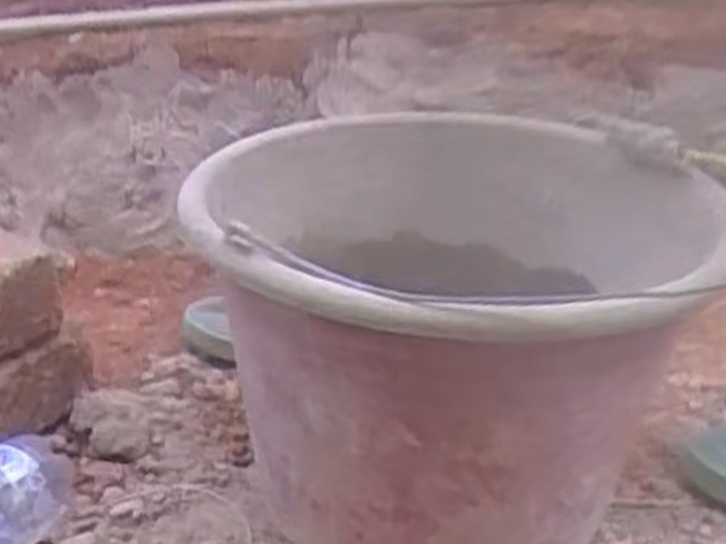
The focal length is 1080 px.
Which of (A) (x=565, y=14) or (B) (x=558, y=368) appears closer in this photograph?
(B) (x=558, y=368)

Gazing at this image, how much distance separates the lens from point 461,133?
2.200ft

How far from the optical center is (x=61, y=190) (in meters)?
1.621

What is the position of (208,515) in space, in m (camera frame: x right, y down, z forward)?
(-0.094, 0.147, 0.640)

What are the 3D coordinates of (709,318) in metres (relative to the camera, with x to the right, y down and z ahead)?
(0.258, 0.036, 0.849)

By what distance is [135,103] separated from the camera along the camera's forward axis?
1568 mm

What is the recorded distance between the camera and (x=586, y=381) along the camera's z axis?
48.4 cm

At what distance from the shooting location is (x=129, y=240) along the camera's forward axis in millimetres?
1650

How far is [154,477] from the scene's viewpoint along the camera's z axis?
0.663m

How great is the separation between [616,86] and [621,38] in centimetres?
6.2

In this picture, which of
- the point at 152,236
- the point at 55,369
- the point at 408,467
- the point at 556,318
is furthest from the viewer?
the point at 152,236

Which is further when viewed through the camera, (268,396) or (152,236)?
(152,236)

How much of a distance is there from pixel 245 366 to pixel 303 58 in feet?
3.362

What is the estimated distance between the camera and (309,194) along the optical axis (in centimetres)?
65.1

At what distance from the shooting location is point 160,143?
5.310 feet

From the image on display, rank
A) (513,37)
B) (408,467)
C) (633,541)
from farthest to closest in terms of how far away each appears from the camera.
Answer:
1. (513,37)
2. (633,541)
3. (408,467)

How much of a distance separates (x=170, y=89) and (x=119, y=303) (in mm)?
719

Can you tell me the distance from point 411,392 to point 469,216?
8.59 inches

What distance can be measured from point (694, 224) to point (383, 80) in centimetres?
96.6

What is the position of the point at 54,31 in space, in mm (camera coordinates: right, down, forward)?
(-457, -357, 1575)

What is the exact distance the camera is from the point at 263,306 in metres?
0.488

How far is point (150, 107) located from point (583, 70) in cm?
61.5
